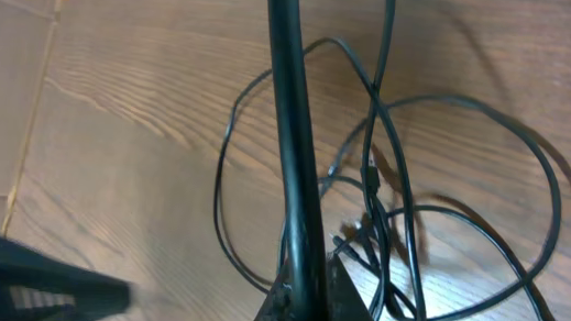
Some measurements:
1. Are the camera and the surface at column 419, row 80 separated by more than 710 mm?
nope
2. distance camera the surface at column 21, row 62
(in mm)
726 mm
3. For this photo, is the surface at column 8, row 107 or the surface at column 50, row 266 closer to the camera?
the surface at column 50, row 266
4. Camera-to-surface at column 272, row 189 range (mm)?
366 mm
